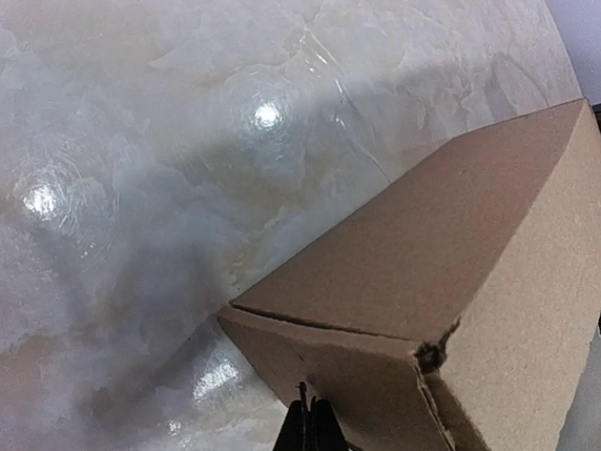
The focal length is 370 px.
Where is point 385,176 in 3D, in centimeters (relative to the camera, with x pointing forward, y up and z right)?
(18.2, 2.5, 4.2)

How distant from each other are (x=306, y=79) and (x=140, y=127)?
0.259 feet

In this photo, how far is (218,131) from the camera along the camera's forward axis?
5.47 inches

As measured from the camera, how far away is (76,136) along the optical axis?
111 millimetres

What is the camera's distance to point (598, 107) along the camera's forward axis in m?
0.169

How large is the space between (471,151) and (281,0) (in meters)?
0.117

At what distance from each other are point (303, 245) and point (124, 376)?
0.088 m

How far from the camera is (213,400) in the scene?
0.422 ft

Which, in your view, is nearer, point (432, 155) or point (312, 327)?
point (312, 327)

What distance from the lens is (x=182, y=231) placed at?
12.9 cm

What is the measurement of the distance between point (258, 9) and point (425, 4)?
0.138 m

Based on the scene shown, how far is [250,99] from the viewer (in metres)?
0.147

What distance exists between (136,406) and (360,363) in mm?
92

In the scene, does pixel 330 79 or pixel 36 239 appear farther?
pixel 330 79

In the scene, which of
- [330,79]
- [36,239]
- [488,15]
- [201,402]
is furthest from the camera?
[488,15]

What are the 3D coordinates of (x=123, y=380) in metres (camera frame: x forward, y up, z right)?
(0.113, -0.054, -0.062)

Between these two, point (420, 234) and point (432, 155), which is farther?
point (432, 155)

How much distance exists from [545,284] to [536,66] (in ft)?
1.174

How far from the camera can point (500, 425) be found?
64 mm

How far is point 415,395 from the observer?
0.202ft

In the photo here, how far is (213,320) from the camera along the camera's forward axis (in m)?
0.132

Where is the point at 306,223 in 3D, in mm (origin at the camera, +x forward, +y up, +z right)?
(156, 1, 2)

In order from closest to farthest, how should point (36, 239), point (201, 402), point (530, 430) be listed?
point (530, 430) < point (36, 239) < point (201, 402)
